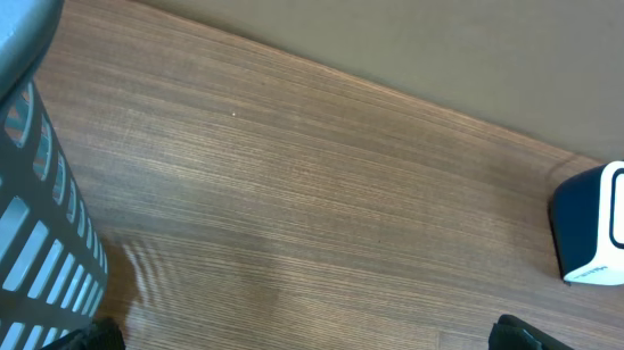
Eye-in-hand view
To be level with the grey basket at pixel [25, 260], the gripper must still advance 55 millimetres.
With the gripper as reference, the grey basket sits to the left.
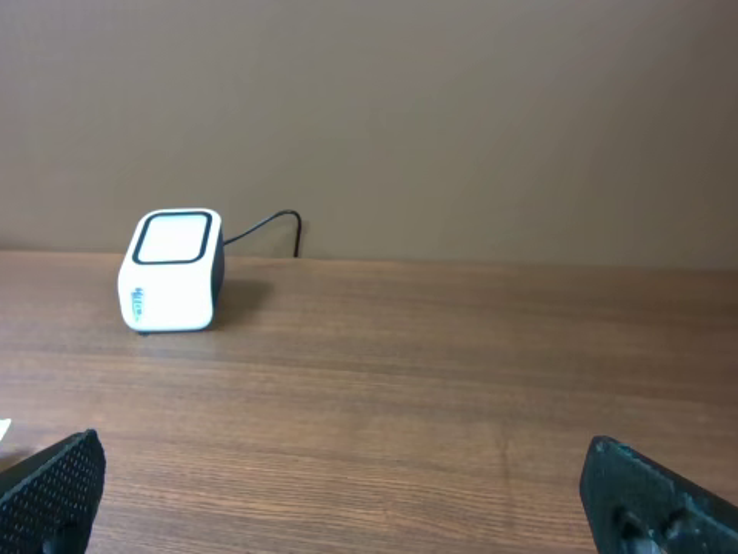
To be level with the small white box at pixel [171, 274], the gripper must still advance 356 millimetres.
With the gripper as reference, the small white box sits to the left.
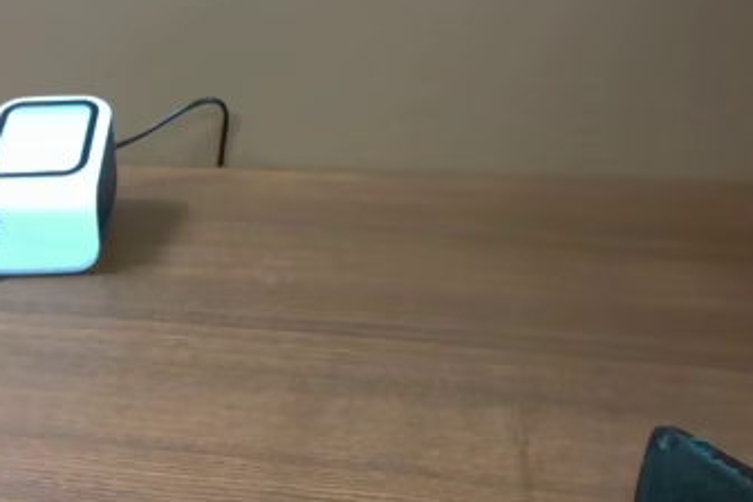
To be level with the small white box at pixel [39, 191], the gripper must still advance 356 millimetres.
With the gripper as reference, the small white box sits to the left.
